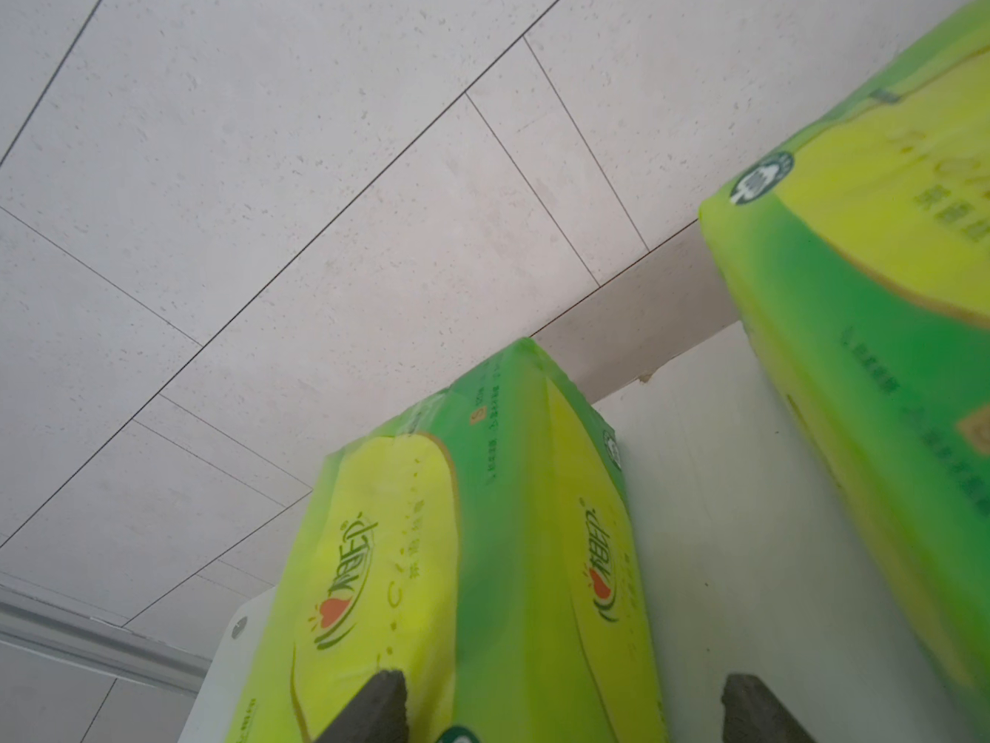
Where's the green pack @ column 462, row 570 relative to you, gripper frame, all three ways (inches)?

The displacement from the fingertips to the green pack @ column 462, row 570 in the end-effector frame is 0.9 inches to the left, 0.3 inches up and 0.9 inches forward.

